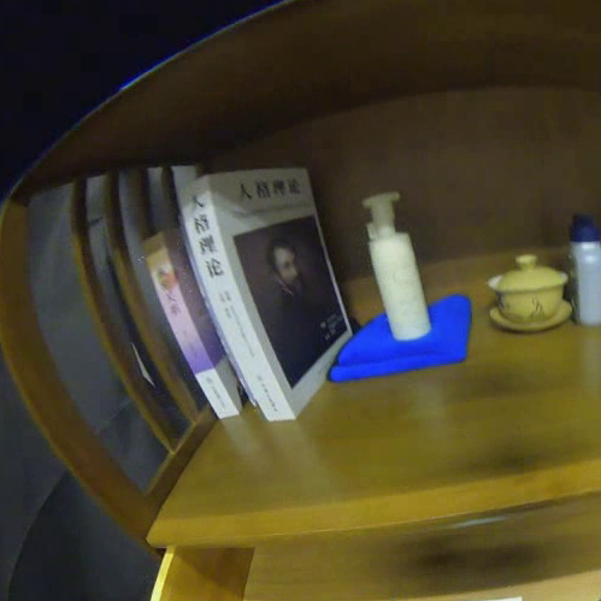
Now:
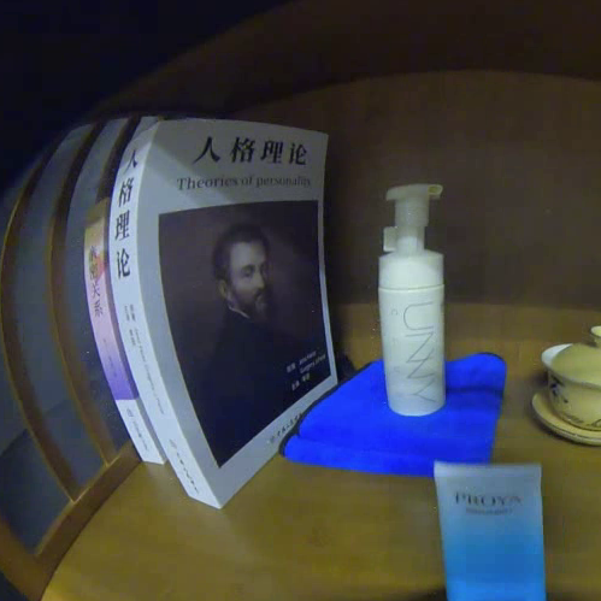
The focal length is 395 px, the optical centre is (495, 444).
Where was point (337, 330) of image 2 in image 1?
[345, 299]
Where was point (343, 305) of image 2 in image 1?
[346, 282]
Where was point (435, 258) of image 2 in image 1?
[404, 236]
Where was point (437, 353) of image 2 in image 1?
[420, 297]
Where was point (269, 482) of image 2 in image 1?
[324, 397]
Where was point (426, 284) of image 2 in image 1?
[403, 254]
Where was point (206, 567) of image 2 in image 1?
[298, 446]
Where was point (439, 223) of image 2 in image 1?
[400, 214]
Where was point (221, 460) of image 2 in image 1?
[292, 385]
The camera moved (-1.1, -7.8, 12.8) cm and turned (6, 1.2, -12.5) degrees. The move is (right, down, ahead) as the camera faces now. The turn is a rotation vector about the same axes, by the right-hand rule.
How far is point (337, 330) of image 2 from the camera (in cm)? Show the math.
In image 1: (345, 299)
Lens distortion: too large to triangulate
Depth ≈ 32.2 cm
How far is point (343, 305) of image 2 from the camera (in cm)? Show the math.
In image 1: (346, 282)
Lens distortion: too large to triangulate
Depth ≈ 30.9 cm
